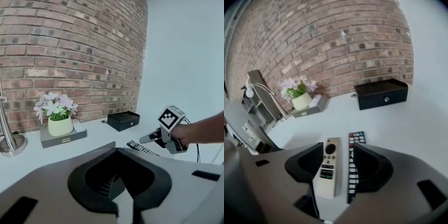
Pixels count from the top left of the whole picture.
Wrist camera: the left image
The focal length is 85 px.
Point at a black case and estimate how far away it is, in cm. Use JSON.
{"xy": [123, 120], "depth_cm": 58.1}
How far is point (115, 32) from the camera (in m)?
0.58
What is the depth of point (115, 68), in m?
0.69
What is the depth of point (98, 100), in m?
0.68
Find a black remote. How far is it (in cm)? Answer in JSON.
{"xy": [140, 148], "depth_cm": 42.4}
